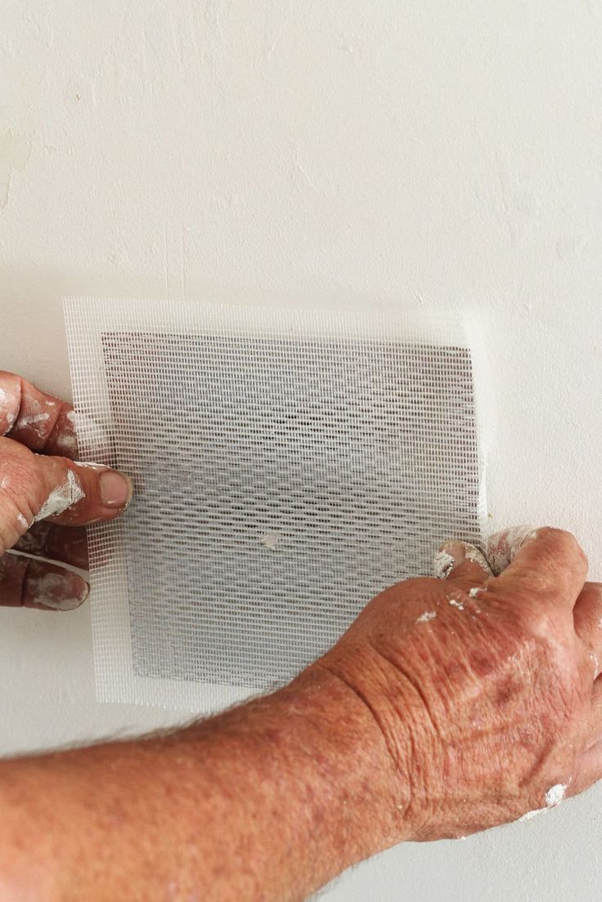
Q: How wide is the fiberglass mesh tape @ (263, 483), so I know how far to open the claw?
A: 0.152 m
